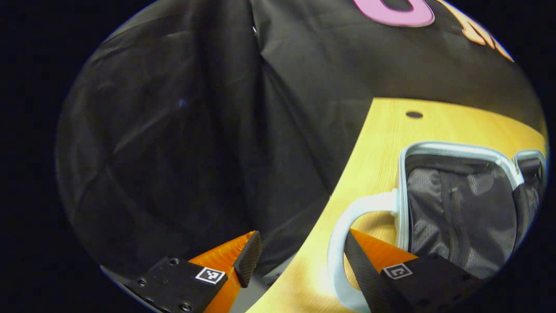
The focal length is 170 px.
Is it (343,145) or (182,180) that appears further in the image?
(343,145)

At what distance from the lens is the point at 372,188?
0.697 feet

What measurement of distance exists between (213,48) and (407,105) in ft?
2.215

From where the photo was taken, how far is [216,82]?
18.53 inches

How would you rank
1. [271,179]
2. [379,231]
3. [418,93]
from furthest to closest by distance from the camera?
[271,179], [418,93], [379,231]

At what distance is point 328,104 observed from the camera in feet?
1.947

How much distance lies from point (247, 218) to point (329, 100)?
0.605m

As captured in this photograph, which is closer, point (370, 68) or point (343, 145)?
point (370, 68)

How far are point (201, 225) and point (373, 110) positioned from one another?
2.294 ft

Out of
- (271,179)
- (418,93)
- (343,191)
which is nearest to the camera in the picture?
(343,191)

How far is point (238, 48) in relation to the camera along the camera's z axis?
1.570 ft

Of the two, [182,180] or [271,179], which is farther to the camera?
[271,179]

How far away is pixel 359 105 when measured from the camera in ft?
1.789

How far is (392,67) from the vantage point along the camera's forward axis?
37.5 cm

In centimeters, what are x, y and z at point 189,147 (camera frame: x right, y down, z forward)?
(-27.2, -3.2, 45.5)

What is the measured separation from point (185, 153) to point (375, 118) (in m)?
0.555

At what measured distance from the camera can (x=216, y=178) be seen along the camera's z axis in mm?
521

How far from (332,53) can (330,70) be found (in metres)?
0.080

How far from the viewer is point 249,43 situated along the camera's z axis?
499mm

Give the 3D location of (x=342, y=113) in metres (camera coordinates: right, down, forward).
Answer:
(0.249, -0.193, 0.595)

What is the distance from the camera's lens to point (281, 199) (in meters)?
0.676

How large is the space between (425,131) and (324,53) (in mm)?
451

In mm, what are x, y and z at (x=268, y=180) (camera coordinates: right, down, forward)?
(-37, 105, 638)
